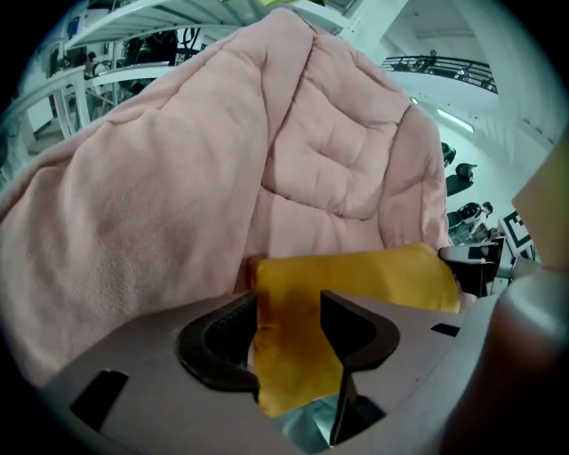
Of the two, the surface at (263, 224) and the surface at (360, 109), which is closest to the camera? -> the surface at (263, 224)
Which object has the greater depth, the surface at (369, 219) or the surface at (299, 189)? -> the surface at (369, 219)
Compute the depth of the surface at (307, 105) in camera coordinates. Use inches. -> about 9.9 inches
